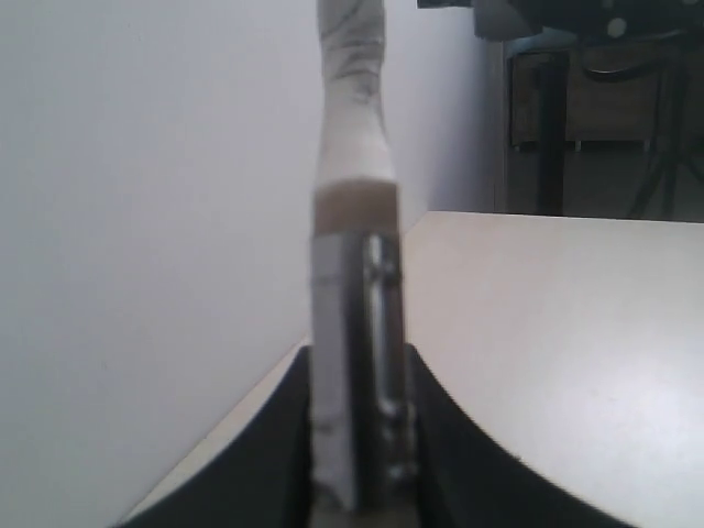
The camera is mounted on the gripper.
- Find the distance between the pale cream table at 551,353 and the camera. Roughly is fine. Tell me briefly.
- It's 588 mm away.
- Find the distance between the plain white wall at 143,219 and the camera. Roughly is fine. Tell me briefly.
- It's 440 mm away.
- Find the distance between point 97,459 and the camera. Roughly is fine. Tell me briefly.
- It's 423 mm away.
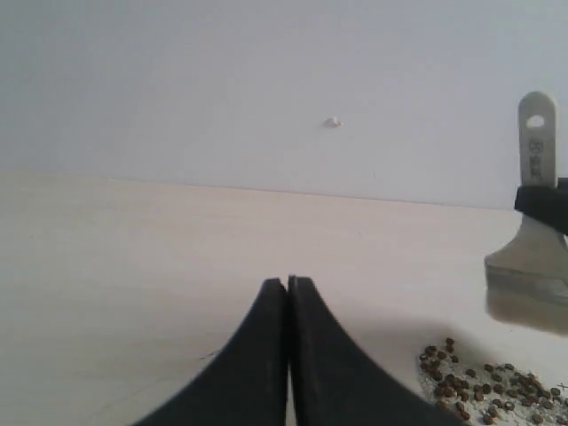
- Find the distance between the beans at 485,385 and the camera. Roughly is fine. Tell me briefly.
- It's 394 mm away.
- Find the distance between point 454,160 and the camera. Roughly is fine. Tell me briefly.
- It's 746 mm away.
- Find the distance between point 384,388 and the camera. Roughly is fine. Tell me briefly.
- It's 67 mm away.
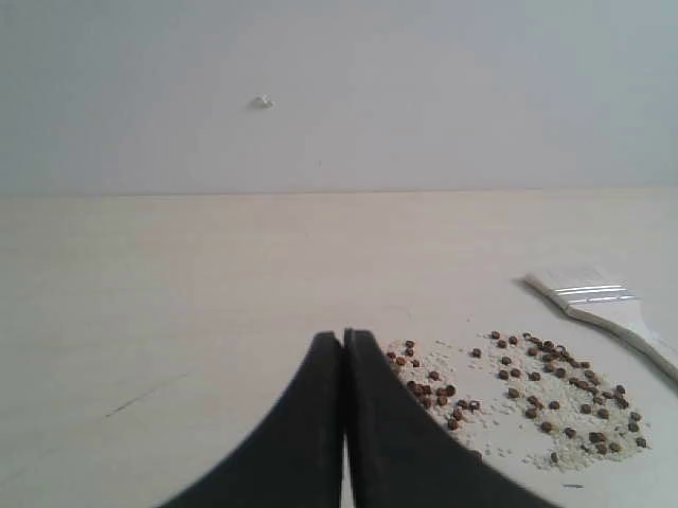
- Find the distance between the paint brush at 603,306 and the camera. Roughly is fine. Tell me briefly.
- It's 552 mm away.
- Find the distance between point 455,100 and the camera. Roughly is fine. Tell me briefly.
- It's 760 mm away.
- Find the distance between the beans at 530,397 and the camera. Roughly is fine. Tell me briefly.
- It's 420 mm away.
